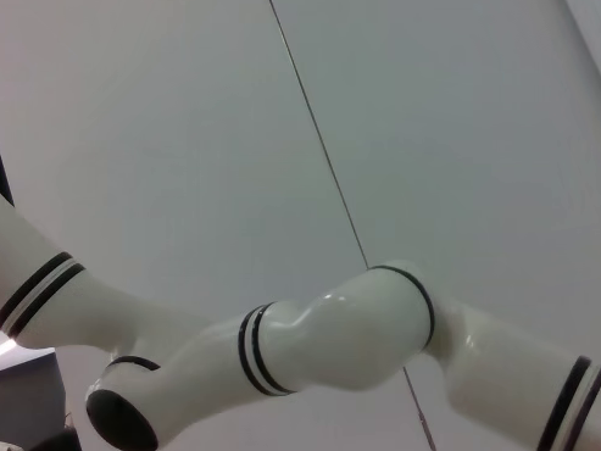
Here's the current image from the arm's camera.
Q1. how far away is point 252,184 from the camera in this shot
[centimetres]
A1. 99.1

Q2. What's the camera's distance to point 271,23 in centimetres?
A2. 103.0

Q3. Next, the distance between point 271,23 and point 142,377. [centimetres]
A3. 63.0

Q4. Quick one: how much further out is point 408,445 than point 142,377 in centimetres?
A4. 38.5

